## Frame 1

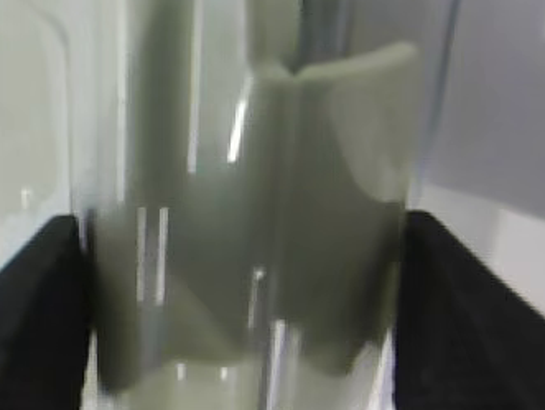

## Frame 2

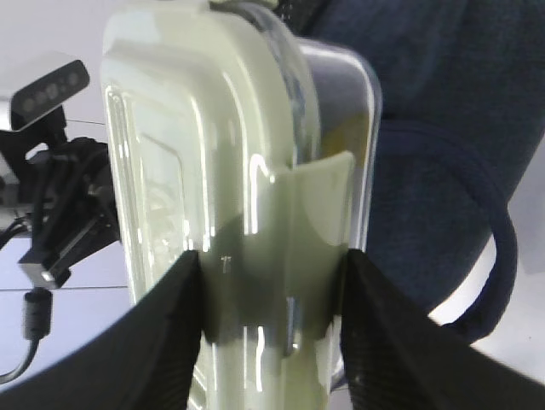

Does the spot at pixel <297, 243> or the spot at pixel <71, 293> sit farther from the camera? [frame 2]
The spot at pixel <71, 293>.
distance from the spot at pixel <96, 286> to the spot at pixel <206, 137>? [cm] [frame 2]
115.2 cm.
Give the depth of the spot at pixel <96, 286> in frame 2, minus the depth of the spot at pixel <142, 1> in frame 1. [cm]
102.8 cm.
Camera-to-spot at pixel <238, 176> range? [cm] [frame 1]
9.2 cm.
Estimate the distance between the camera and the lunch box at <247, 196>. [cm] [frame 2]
9.4 cm.
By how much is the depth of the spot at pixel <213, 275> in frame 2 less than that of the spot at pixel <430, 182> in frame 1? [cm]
3.7 cm.
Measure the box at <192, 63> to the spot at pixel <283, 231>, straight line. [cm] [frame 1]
2.3 cm.
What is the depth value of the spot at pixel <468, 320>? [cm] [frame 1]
9.0 cm.
